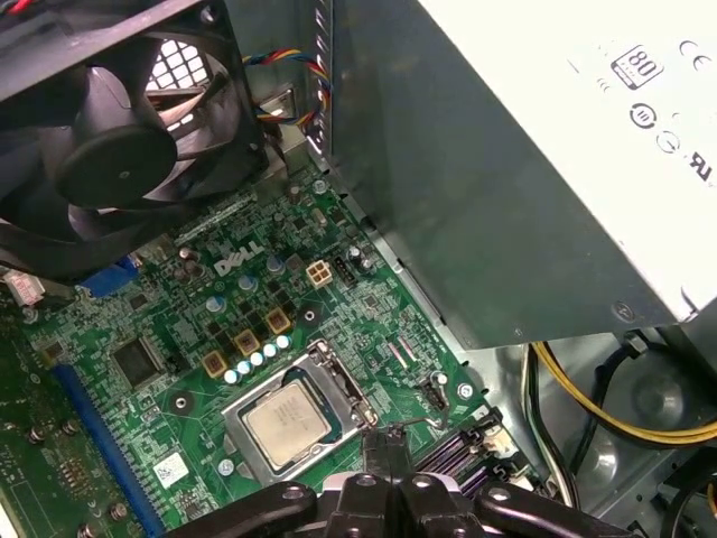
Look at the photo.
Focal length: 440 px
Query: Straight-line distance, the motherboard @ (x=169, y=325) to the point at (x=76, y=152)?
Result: I'd say 11.9 centimeters.
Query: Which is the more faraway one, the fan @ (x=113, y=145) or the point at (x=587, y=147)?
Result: The fan @ (x=113, y=145), I'd say.
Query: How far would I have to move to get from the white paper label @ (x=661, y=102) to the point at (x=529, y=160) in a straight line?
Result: About 3.4 centimeters, straight-line.
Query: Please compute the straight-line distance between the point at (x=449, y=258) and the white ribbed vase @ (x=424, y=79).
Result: I don't see the white ribbed vase anywhere in the frame.
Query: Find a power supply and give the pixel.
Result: (x=504, y=201)
